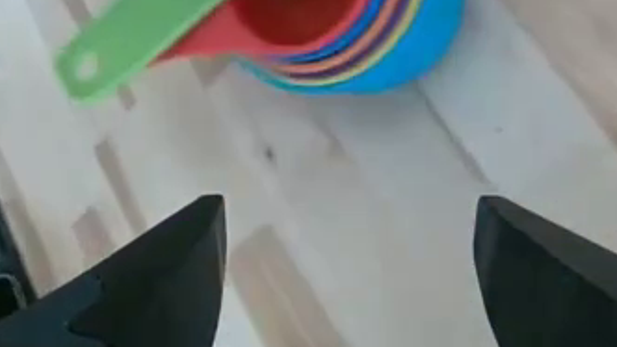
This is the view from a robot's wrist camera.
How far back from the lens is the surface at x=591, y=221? about 21.6 cm
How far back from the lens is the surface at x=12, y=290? about 36.9 cm
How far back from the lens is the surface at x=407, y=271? about 25.3 cm
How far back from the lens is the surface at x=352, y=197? about 26.5 cm
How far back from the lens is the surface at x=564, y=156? about 21.9 cm
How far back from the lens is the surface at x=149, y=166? about 32.8 cm
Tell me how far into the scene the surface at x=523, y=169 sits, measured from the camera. about 22.7 cm
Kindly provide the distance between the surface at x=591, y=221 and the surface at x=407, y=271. about 7.4 cm
